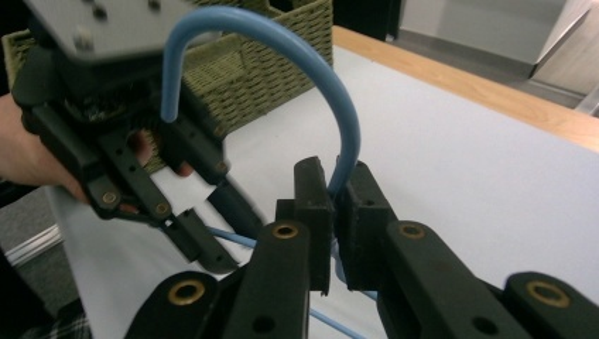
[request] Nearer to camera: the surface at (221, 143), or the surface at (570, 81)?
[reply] The surface at (221, 143)
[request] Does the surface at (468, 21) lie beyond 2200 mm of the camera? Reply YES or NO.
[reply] NO
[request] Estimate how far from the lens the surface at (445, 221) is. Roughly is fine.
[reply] 300 mm
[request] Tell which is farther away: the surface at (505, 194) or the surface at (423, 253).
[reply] The surface at (505, 194)
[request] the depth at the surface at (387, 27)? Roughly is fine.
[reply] 1545 mm
